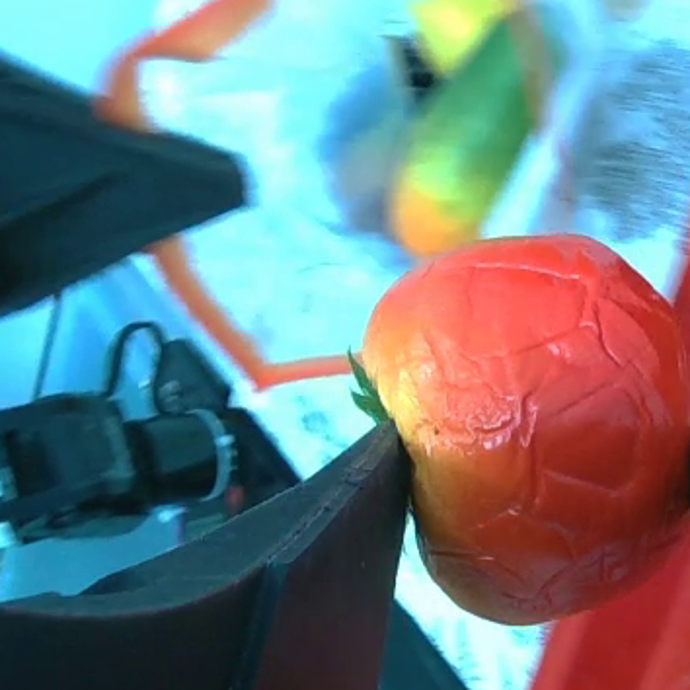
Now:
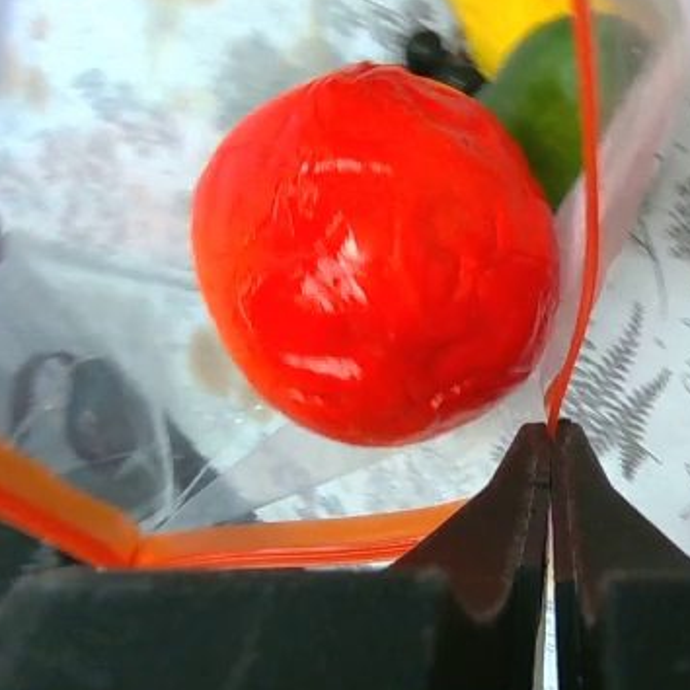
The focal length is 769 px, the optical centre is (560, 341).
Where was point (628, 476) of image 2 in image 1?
hidden
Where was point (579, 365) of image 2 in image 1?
hidden
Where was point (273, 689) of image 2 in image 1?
on the gripper
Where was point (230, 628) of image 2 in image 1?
on the gripper
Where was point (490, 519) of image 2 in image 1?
on the gripper
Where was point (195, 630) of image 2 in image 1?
on the gripper
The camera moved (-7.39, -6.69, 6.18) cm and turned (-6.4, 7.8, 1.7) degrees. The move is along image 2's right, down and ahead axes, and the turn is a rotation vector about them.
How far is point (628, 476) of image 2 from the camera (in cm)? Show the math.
Match in image 1: hidden, so can't triangulate
Depth by eye ≈ 30.6 cm
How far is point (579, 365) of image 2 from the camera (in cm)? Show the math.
Match in image 1: hidden, so can't triangulate
Depth by eye ≈ 30.9 cm
